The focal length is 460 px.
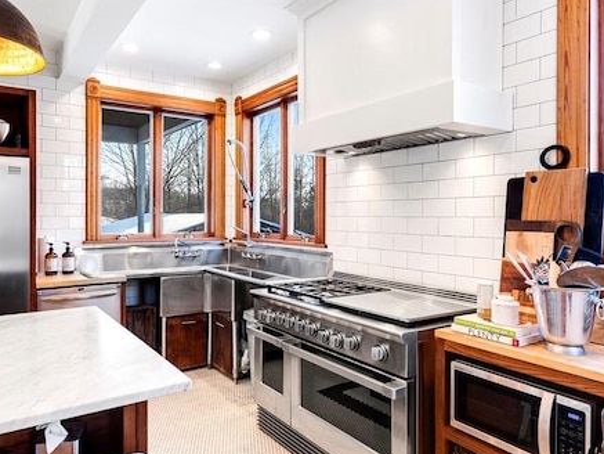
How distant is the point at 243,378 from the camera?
12.0 ft

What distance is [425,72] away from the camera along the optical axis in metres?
2.23

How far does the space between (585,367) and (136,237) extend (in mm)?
3541

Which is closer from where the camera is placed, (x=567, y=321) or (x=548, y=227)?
(x=567, y=321)

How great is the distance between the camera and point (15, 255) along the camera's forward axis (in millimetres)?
2808

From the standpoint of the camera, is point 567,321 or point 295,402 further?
point 295,402

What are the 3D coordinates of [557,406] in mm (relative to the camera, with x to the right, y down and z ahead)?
(815, 577, 1574)

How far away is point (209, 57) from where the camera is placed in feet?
12.5

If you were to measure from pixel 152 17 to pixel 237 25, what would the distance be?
1.91ft

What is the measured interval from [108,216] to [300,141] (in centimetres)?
211

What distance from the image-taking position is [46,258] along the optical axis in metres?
3.37

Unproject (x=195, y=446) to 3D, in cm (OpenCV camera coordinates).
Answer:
(-62, 127, 260)

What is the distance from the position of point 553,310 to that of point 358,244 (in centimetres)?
153

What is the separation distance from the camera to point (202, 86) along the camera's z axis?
14.5 ft

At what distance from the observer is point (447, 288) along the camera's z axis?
2561mm

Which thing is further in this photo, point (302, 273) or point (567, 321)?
point (302, 273)

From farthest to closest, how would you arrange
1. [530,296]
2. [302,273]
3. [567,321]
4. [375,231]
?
1. [302,273]
2. [375,231]
3. [530,296]
4. [567,321]

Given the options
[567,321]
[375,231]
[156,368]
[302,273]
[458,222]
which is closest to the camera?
[156,368]

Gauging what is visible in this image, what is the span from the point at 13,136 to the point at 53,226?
800 mm

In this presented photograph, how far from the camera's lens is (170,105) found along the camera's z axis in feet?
13.8

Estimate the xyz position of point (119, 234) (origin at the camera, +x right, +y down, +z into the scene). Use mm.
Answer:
(-1675, 70, 4036)

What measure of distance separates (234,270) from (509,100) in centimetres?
278

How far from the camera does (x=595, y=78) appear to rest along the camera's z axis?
2.09 meters
